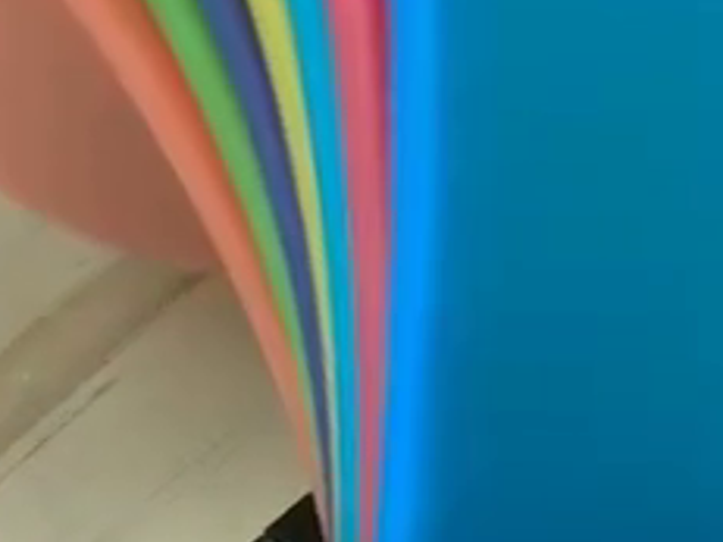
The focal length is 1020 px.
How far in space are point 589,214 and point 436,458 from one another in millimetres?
13

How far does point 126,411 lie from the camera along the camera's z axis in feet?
0.47

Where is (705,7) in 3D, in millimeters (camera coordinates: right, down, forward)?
(16, -12, 46)

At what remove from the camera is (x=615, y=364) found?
46 millimetres

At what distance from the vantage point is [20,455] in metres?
0.14

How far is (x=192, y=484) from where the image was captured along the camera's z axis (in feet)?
0.47

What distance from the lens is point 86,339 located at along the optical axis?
0.14 m

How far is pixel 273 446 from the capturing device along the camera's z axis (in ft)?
0.47

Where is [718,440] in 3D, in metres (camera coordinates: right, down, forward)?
(0.017, 0.008, 0.047)

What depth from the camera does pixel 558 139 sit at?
0.148 feet

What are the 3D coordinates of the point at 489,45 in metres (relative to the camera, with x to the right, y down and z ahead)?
(0.006, -0.010, 0.044)

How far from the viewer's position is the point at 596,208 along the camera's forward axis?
0.04m

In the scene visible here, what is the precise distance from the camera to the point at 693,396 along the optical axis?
4.7cm
